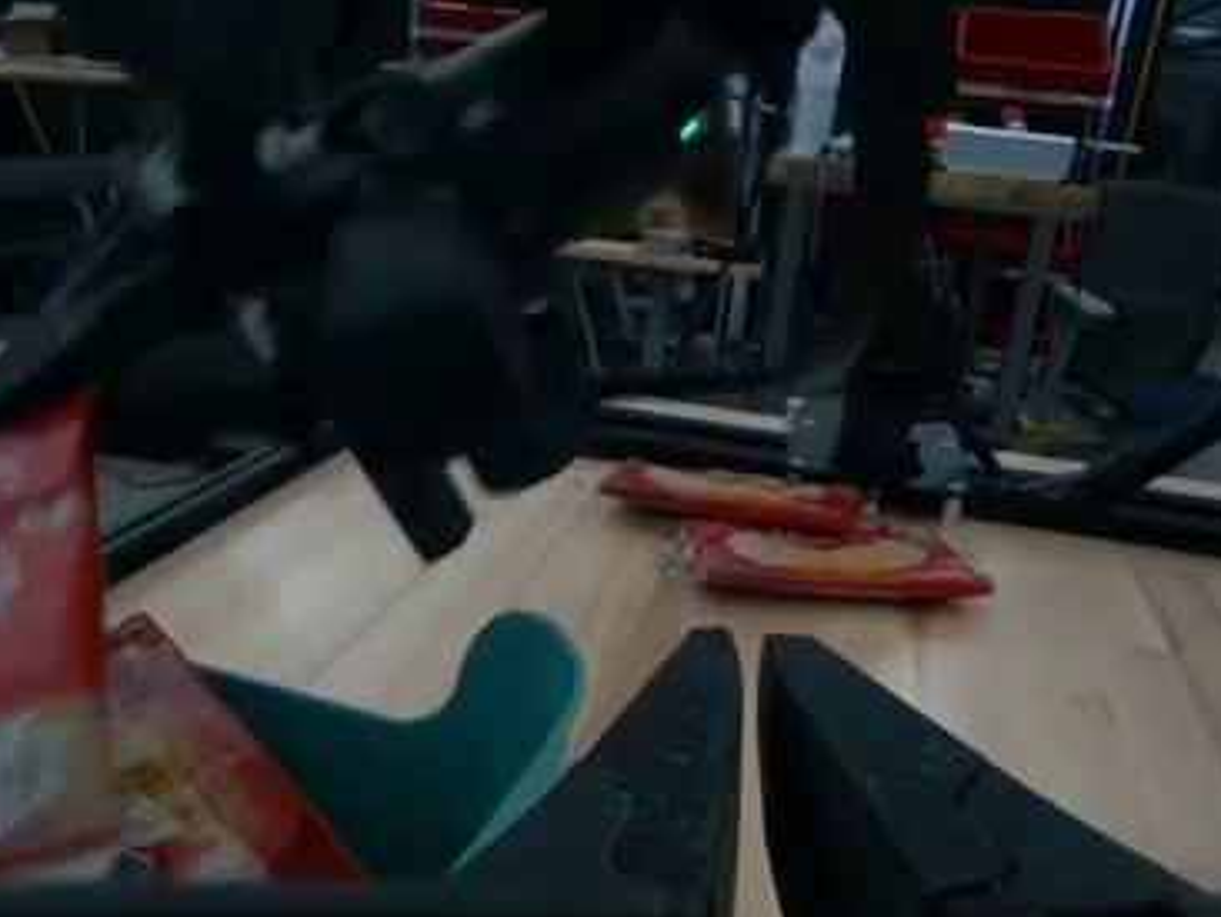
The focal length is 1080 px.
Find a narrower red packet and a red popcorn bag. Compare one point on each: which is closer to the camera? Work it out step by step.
Narrower red packet: at (695, 491), depth ≈ 67.2 cm
Red popcorn bag: at (228, 825), depth ≈ 26.6 cm
Depths: 26.6 < 67.2
Answer: red popcorn bag
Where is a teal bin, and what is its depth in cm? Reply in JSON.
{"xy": [422, 785], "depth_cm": 31.5}
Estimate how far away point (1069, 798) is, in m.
0.438
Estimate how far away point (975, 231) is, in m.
2.733
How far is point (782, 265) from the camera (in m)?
2.772
